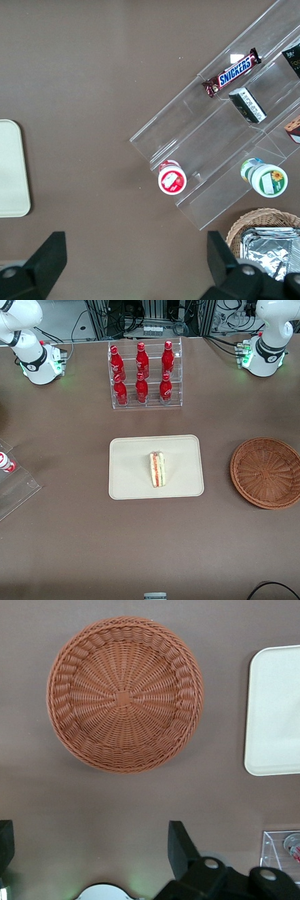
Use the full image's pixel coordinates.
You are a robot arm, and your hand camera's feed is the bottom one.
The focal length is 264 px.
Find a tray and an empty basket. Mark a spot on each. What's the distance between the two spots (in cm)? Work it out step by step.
Tray: at (280, 710), depth ≈ 53.6 cm
Empty basket: at (124, 694), depth ≈ 53.1 cm
Offset in the image plane ≈ 32.2 cm
Depth offset = 53.6 - 53.1 = 0.5 cm
Distance = √(offset in the image plane² + depth offset²) = √(32.2² + 0.5²) = 32.2 cm
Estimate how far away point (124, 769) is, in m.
0.53
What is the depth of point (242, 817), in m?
0.61
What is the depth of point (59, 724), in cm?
51.7
